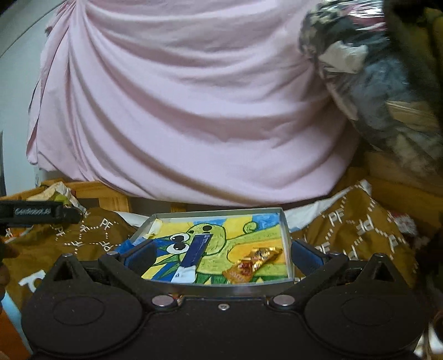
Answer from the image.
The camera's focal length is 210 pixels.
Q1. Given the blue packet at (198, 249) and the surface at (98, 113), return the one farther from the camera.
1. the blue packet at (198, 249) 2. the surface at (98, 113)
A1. 2. the surface at (98, 113)

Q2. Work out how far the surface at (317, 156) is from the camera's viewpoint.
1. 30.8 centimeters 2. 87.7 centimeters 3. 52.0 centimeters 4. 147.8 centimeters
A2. 3. 52.0 centimeters

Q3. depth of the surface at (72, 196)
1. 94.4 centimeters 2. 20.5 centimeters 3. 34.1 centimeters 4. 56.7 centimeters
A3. 4. 56.7 centimeters

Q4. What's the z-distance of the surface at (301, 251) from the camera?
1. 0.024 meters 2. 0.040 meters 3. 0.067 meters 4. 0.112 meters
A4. 4. 0.112 meters

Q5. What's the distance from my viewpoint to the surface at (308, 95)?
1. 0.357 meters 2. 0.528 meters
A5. 2. 0.528 meters

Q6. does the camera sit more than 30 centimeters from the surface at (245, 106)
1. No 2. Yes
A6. 2. Yes

